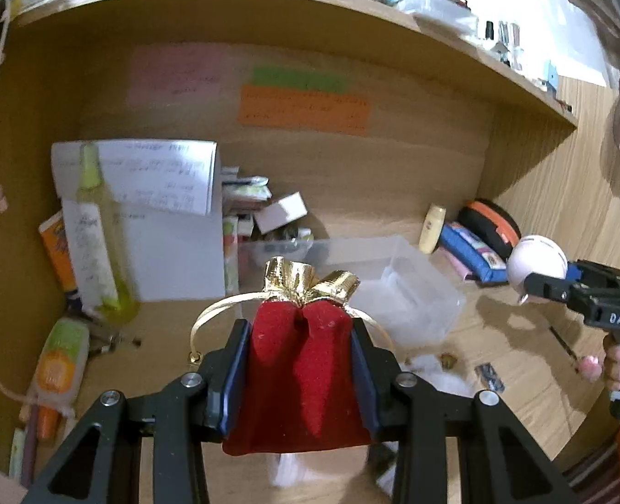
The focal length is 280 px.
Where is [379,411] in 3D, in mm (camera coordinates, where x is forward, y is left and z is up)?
(66, -19, -43)

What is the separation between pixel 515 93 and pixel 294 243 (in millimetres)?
433

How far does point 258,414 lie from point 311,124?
0.409m

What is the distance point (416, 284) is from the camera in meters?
0.386

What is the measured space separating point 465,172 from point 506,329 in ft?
1.160

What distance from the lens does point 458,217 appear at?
0.551 metres

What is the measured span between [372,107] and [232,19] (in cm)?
26.9

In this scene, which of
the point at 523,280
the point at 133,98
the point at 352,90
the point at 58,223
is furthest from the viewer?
the point at 352,90

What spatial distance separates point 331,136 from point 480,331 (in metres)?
0.380

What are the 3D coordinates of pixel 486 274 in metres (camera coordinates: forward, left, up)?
(0.422, -0.307, -0.039)

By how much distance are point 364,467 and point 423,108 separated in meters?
0.541

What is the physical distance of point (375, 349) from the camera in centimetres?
9.2

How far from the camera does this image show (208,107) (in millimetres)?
341

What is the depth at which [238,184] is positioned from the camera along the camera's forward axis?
13.30 inches

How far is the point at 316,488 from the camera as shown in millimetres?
166

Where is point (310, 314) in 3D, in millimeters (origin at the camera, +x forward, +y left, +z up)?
(109, 0, -25)

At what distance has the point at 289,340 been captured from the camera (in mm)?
99

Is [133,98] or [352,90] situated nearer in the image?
[133,98]

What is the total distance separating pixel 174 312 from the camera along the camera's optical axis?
1.050 feet

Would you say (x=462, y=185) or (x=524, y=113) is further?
(x=462, y=185)

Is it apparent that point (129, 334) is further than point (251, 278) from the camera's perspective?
No

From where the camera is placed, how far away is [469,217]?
0.512 metres

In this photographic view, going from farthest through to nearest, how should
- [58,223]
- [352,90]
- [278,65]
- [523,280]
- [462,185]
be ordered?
[462,185] > [352,90] > [278,65] > [58,223] > [523,280]
